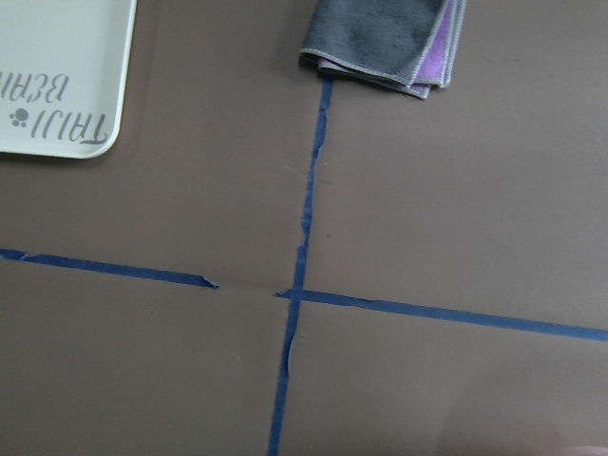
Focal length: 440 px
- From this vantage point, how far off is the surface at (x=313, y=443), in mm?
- About 399 millimetres.
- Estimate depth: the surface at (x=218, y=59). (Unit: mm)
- About 434 millimetres.
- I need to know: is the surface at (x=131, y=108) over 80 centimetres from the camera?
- No.
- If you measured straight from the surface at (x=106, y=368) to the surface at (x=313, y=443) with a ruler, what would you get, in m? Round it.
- About 0.21 metres.
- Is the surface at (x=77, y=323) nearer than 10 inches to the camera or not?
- No.
